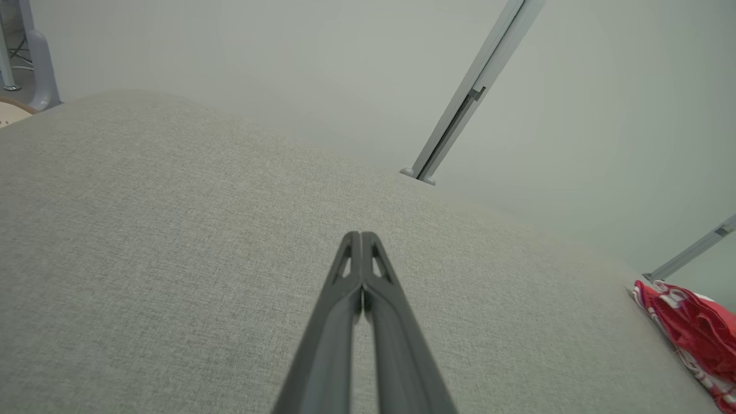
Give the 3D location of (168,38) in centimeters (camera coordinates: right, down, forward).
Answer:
(-45.9, -41.8, 63.2)

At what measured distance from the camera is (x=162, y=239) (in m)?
0.211

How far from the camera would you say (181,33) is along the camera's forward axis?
62.7 cm

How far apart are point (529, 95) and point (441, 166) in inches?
10.81

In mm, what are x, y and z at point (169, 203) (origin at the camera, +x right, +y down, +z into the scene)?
(-170, -13, 239)

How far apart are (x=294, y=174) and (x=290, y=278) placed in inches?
6.05

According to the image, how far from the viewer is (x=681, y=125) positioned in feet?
2.317

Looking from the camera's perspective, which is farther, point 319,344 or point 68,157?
point 68,157

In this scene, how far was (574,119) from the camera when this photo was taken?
2.350ft

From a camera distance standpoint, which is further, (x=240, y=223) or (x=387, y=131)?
(x=387, y=131)

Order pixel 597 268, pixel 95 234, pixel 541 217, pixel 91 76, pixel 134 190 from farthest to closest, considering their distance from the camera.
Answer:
pixel 541 217
pixel 91 76
pixel 597 268
pixel 134 190
pixel 95 234

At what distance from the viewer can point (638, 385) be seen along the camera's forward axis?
289mm

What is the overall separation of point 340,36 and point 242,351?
667 millimetres

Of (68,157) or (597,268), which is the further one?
(597,268)

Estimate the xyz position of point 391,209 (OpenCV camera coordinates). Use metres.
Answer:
(0.031, -0.013, 0.362)

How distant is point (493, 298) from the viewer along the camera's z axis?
0.301 meters

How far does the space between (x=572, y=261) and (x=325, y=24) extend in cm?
67.8

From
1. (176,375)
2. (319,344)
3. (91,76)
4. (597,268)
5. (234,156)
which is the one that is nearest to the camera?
(319,344)

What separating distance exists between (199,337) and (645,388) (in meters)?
0.440

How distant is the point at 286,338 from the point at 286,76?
0.666 metres

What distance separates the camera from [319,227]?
0.281 metres

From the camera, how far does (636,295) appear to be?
0.452m

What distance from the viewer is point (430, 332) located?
9.35 inches
